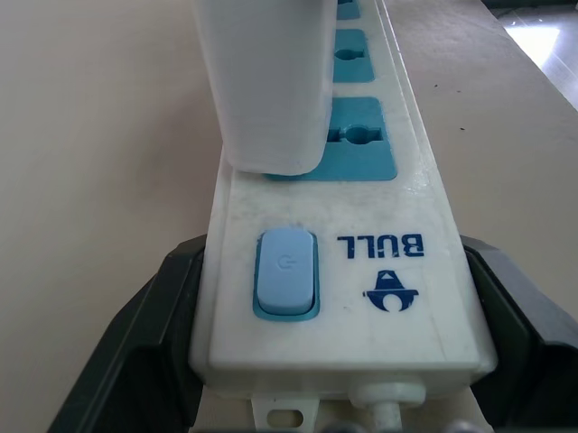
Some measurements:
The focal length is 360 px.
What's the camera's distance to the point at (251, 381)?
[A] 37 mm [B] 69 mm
B
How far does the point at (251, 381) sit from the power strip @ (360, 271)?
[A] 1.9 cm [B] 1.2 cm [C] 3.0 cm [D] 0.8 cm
C
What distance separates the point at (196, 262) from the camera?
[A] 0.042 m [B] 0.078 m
B
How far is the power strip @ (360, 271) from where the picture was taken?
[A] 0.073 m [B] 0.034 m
A
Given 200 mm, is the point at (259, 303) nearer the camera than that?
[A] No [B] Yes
B
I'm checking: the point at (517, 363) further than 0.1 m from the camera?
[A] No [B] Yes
A
